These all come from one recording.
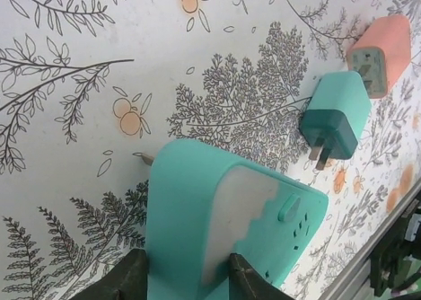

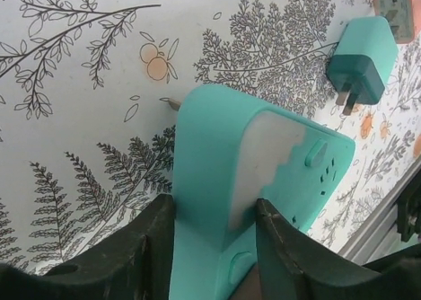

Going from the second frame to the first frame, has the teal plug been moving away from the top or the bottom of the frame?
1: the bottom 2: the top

2

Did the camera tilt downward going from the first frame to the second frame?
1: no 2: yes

2

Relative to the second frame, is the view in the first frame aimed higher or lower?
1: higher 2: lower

1

